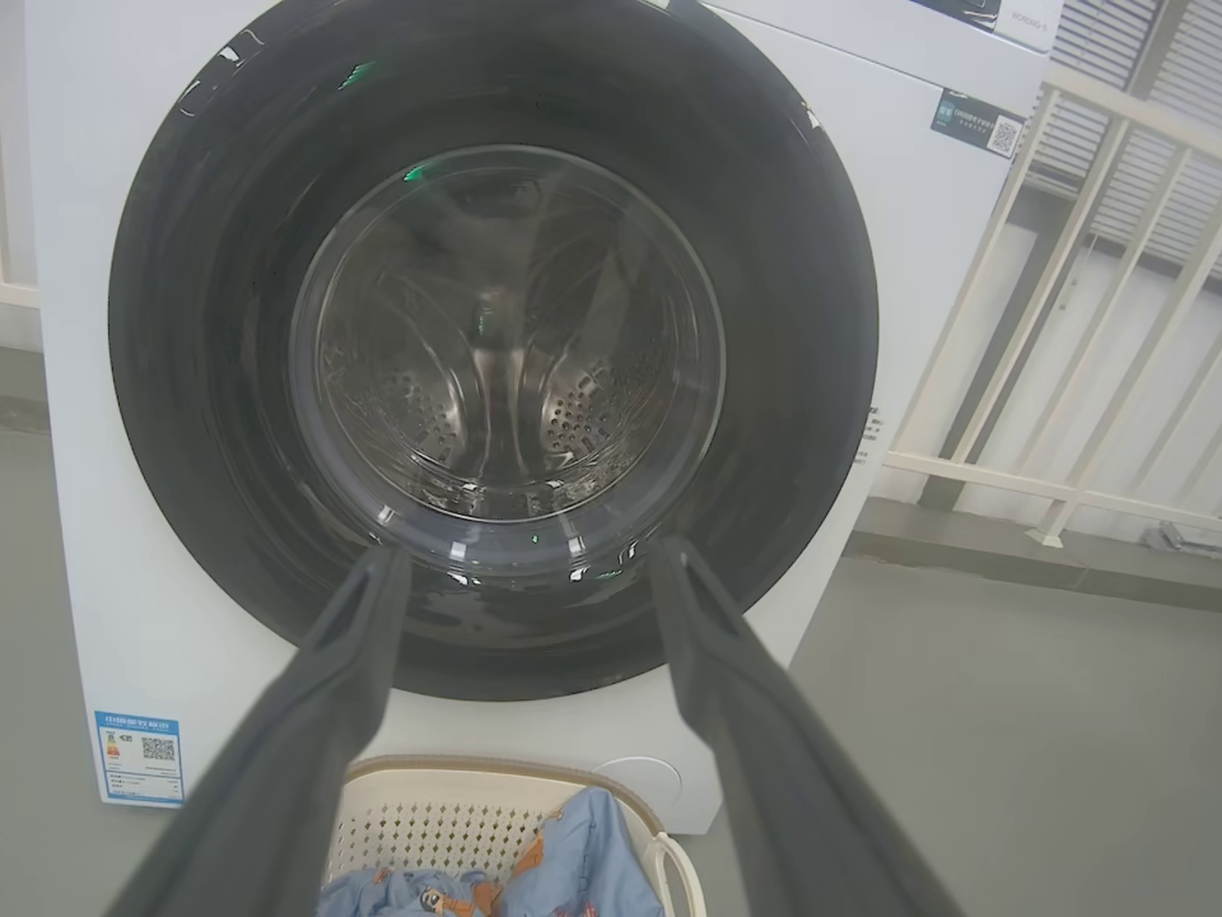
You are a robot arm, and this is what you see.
Tell me how wide the blue label sticker located at (136, 740) is. Use inches. Answer: 2.7 inches or so.
camera to the basket distance pls
Use inches. Answer: It's roughly 21.8 inches from the lens.
How far away does the blue label sticker located at (136, 740) sit from the point where this was shot, in inches? Answer: Maybe 20.7 inches.
